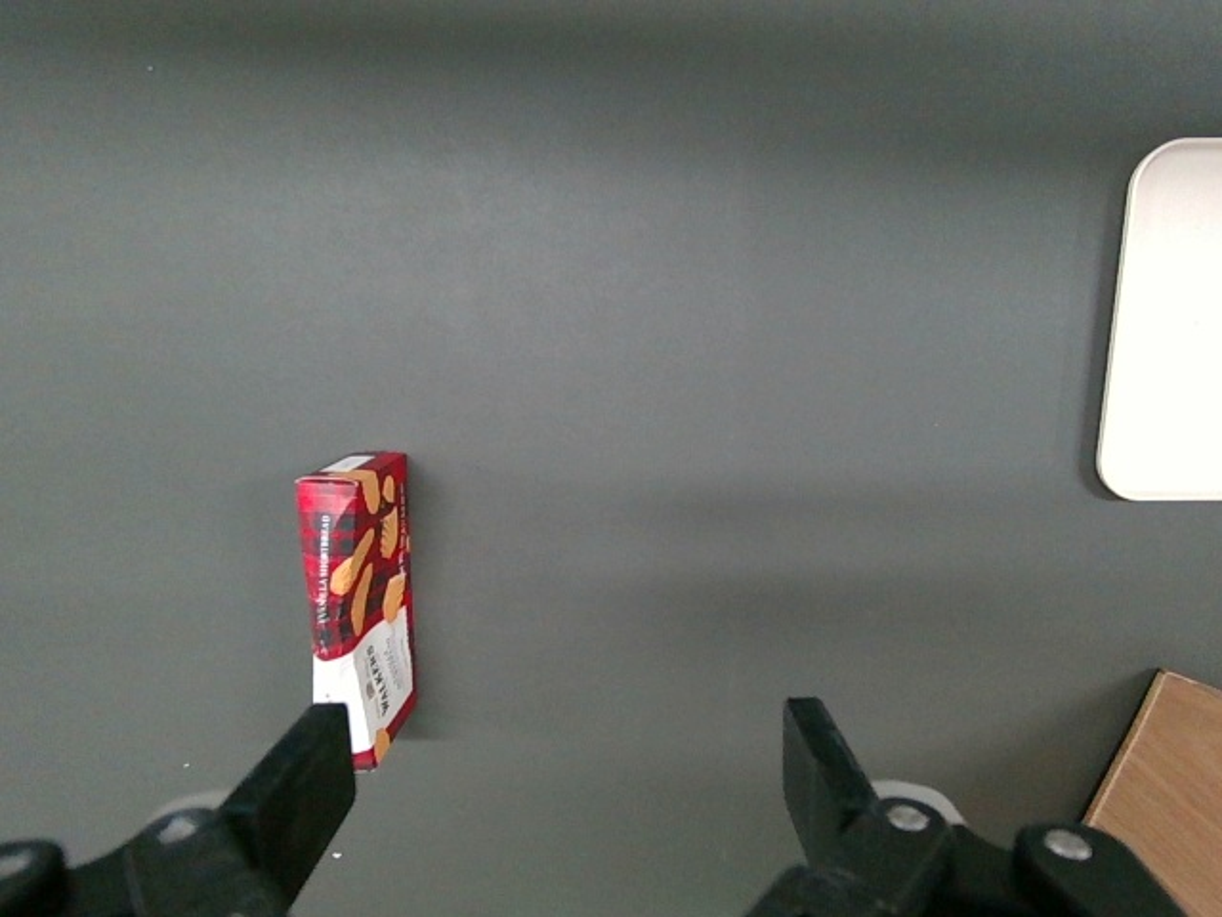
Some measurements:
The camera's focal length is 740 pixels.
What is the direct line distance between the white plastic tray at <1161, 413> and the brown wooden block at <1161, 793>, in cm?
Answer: 27.7 centimeters.
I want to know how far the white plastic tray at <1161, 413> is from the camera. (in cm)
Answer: 54.2 centimeters.
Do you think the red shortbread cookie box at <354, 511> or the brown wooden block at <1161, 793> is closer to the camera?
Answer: The red shortbread cookie box.
